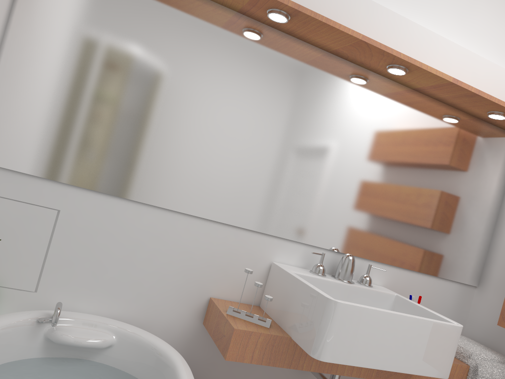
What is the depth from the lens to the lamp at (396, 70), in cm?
198.0
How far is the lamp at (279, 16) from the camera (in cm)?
176.3
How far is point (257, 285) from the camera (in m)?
1.749
